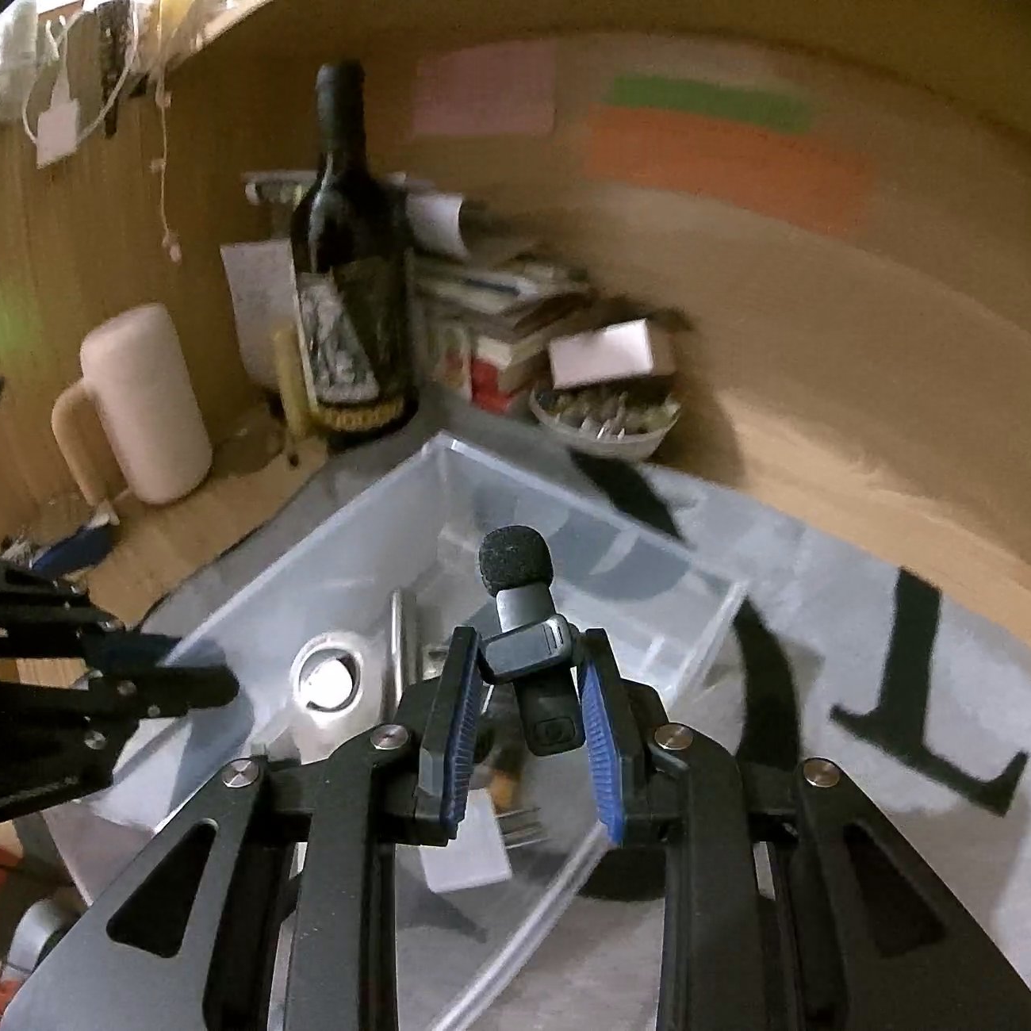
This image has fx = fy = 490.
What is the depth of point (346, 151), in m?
0.207
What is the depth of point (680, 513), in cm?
31.8
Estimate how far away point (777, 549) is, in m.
0.297
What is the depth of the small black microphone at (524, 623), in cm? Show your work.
Physical size ≈ 6.3 cm
Edges: (512, 525), (542, 755)
Size in the image = √((542 - 512)² + (755 - 525)²) = 232 px
Depth = focal length · physical size / size in the image = 490 · 6.3 / 232 = 13.3 cm
